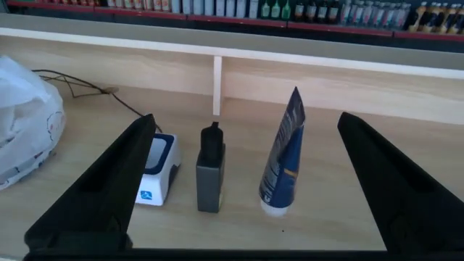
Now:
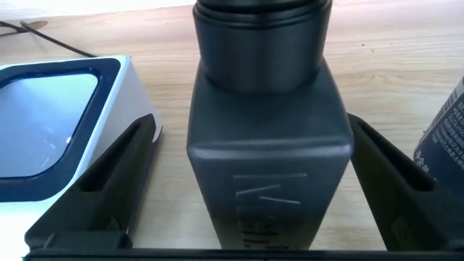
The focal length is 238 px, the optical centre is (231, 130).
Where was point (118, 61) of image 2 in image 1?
[173, 137]
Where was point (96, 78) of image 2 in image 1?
[165, 142]
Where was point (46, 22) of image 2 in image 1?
[118, 89]
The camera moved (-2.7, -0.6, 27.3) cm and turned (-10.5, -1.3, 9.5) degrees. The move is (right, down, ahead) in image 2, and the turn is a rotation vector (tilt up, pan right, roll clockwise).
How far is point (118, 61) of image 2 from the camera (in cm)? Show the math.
Match in image 1: (173, 137)
Lens distortion: small
Corrected for the turn = (173, 137) rotated by (10.5, 1.3, -9.5) degrees = (177, 103)
Shift in x = 177 - 118 = 59 px
Pixels from centre = 177 - 231 = -54 px
Depth = (focal length × move right - pixels from centre × move ahead) / shift = (238 × (-2.7) - (-54) × 27.3) / 59 = (-642.6 - (-1474.2)) / 59 = 831.6 / 59 = 14.1 cm
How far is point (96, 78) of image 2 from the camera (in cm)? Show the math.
Match in image 1: (165, 142)
Lens distortion: small
Corrected for the turn = (165, 142) rotated by (10.5, 1.3, -9.5) degrees = (170, 109)
Shift in x = 170 - 96 = 74 px
Pixels from centre = 170 - 231 = -61 px
Depth = (focal length × move right - pixels from centre × move ahead) / shift = (238 × (-2.7) - (-61) × 27.3) / 74 = (-642.6 - (-1665.3)) / 74 = 1022.7 / 74 = 13.8 cm
